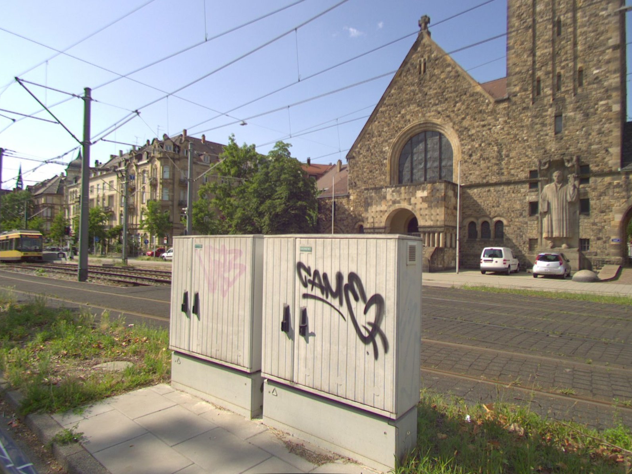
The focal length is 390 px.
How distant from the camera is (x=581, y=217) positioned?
27750 mm

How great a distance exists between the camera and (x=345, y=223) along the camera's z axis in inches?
1610

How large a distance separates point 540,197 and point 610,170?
4.36m

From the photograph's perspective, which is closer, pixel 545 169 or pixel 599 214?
pixel 599 214

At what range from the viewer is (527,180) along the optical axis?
29.9 m

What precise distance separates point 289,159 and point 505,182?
21123 millimetres

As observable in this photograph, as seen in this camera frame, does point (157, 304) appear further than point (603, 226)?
No

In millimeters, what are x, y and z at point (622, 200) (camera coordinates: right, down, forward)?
(20047, -2299, 26376)

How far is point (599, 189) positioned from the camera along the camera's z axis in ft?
89.3

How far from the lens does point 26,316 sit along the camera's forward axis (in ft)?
22.8

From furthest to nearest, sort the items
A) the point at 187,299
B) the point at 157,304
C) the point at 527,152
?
the point at 527,152, the point at 187,299, the point at 157,304

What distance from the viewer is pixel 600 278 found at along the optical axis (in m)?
22.1

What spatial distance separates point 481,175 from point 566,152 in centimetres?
589

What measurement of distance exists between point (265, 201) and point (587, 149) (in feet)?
88.2

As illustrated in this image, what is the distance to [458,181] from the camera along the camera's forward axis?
33.3m

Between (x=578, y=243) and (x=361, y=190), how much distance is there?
18784 mm

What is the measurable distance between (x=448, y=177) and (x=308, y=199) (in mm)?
13054

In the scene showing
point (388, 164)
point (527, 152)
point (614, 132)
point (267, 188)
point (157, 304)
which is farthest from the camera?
point (267, 188)

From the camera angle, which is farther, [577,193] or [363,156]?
[363,156]

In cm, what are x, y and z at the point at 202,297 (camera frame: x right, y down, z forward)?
(-311, 161, 1075)

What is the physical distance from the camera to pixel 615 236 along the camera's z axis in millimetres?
26506

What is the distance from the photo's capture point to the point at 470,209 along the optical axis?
3270 centimetres

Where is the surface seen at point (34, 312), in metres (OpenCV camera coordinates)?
(-5.40, 1.40, 7.41)
